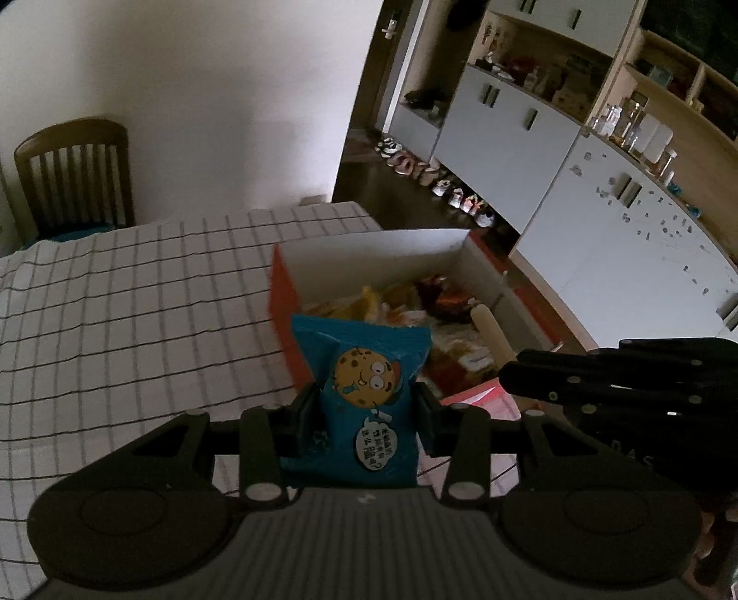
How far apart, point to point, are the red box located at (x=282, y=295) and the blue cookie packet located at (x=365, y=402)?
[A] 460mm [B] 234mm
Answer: B
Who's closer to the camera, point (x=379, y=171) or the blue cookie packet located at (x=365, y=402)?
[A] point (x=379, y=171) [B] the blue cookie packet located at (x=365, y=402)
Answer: B
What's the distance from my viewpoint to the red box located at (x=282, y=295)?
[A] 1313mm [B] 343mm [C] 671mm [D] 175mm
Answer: B
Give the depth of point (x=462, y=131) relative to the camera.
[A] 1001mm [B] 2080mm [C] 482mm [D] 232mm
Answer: B
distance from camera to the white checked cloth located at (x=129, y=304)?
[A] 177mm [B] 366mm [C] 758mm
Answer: B
